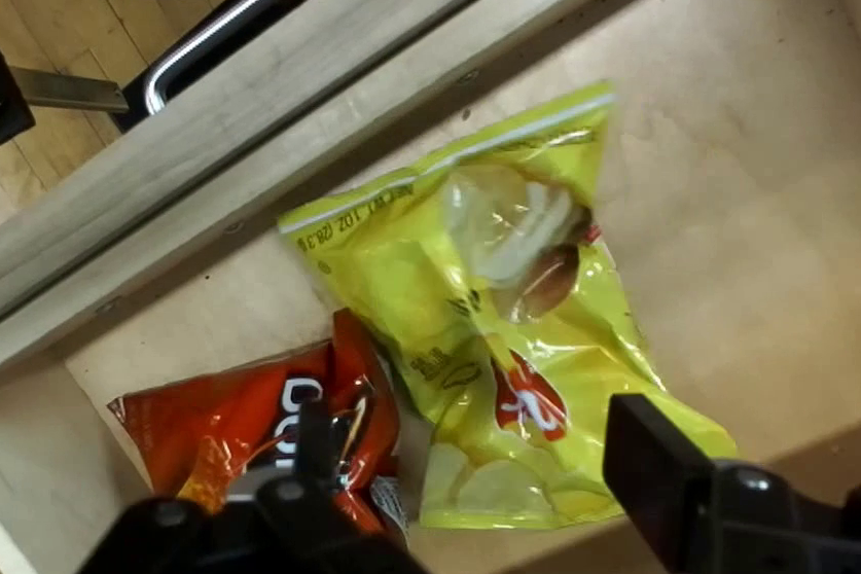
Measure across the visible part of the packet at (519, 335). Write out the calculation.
Physical size ≈ 15.1 cm
Opposite edges: (440, 149), (598, 518)
Apparent size = √((598 − 440)² + (518 − 149)²) = 401 px
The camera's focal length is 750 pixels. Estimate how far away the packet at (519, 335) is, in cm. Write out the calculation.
Distance = focal length × physical size / apparent size = 750 × 15.1 / 401 = 28.2 cm
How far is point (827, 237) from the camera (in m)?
0.27
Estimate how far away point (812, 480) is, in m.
0.29
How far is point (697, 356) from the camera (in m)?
0.30
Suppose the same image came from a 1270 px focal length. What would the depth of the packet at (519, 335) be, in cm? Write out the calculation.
Distance = focal length × physical size / apparent size = 1270 × 15.1 / 401 = 47.8 cm
